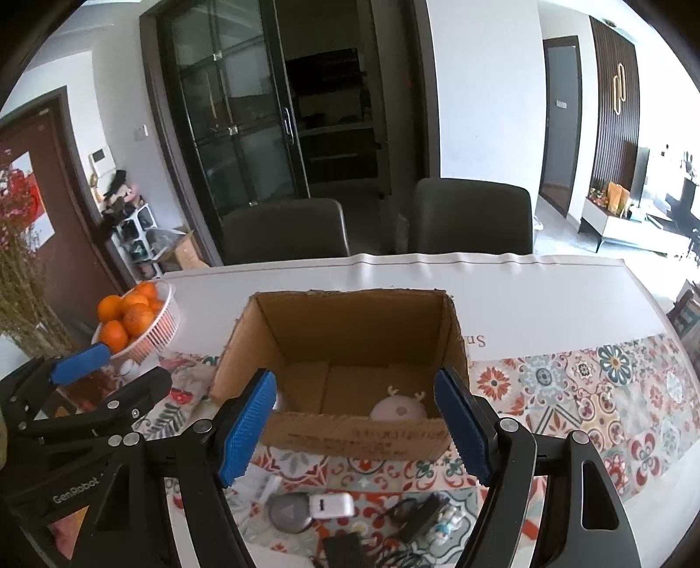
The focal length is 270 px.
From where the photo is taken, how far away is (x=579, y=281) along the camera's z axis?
469 mm

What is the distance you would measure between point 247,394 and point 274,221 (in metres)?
0.650

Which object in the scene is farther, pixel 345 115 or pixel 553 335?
pixel 345 115

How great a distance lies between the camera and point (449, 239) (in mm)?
733

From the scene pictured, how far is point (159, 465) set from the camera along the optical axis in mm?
56

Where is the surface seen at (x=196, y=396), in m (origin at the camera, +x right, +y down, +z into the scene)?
(-0.252, 0.152, 0.358)

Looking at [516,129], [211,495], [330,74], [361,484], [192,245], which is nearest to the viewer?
[211,495]

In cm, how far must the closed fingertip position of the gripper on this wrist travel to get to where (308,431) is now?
13.5

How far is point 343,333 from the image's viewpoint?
1.129ft

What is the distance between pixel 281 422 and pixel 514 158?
1506 millimetres

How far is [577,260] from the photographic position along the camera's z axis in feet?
1.724

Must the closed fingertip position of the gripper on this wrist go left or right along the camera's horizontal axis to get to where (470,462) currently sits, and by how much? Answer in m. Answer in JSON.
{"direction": "right", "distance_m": 0.036}

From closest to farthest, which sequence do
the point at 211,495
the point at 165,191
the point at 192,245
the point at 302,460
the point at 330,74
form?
the point at 211,495 → the point at 302,460 → the point at 165,191 → the point at 192,245 → the point at 330,74

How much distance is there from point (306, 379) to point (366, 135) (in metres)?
3.108

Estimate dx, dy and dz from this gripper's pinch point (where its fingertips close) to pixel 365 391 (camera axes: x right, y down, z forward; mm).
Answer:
(15, 90, 234)

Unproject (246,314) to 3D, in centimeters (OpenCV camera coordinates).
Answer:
(-12.6, 1.6, 29.9)

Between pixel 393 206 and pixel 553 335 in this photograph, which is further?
pixel 393 206

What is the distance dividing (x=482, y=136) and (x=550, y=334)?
43.93 inches

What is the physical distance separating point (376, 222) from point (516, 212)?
168.0 cm

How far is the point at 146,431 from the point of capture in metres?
0.272

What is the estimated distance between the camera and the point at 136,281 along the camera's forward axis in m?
1.577

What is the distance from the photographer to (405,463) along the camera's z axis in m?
0.285

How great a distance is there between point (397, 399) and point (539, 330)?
0.299 meters

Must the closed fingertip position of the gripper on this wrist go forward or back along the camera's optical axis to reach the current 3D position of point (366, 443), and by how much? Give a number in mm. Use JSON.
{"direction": "forward", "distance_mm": 103}

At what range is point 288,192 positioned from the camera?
4.811 feet

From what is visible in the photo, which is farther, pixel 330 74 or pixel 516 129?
pixel 330 74

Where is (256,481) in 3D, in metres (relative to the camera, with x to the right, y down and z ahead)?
(-0.126, 0.233, 0.273)
